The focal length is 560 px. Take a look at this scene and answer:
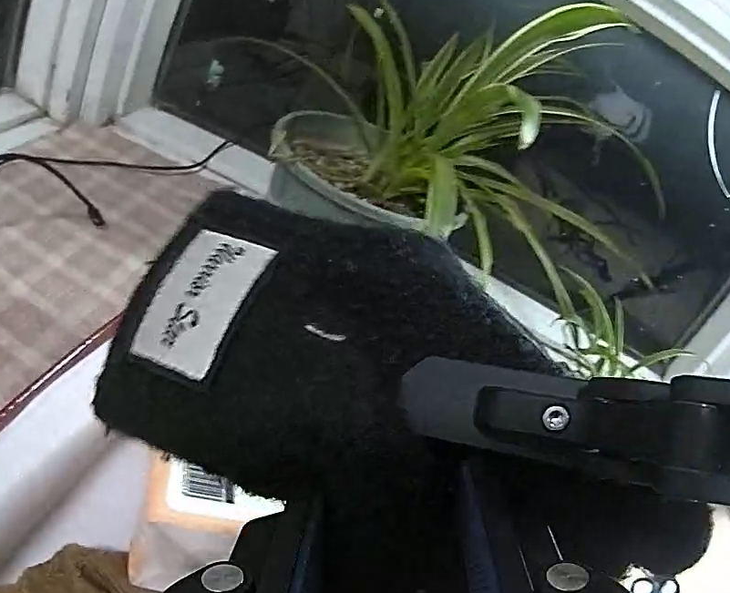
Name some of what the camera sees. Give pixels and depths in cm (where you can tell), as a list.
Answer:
- brown cloth [65,587]: 17.4 cm
- black fuzzy knit cloth [311,341]

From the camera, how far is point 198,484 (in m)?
0.20

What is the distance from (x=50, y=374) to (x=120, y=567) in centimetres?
7.7

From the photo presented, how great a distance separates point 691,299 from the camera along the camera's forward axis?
1.634 ft

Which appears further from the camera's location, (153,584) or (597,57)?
(597,57)

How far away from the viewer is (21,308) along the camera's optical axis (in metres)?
0.31

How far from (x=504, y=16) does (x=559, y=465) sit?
0.42 meters

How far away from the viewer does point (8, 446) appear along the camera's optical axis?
0.526 feet

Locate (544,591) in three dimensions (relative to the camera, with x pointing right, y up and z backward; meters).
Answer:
(0.027, -0.044, -0.073)

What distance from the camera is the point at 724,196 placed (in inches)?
17.25

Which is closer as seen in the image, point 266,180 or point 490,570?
point 490,570

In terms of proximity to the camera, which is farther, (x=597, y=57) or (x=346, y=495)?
(x=597, y=57)

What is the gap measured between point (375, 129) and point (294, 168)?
88 mm

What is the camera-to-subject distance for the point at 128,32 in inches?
18.22

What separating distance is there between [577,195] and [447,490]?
0.43 meters

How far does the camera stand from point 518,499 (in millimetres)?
97

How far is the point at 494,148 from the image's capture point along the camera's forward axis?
47.9cm

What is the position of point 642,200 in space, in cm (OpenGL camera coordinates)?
(25.2, 9.1, -46.6)
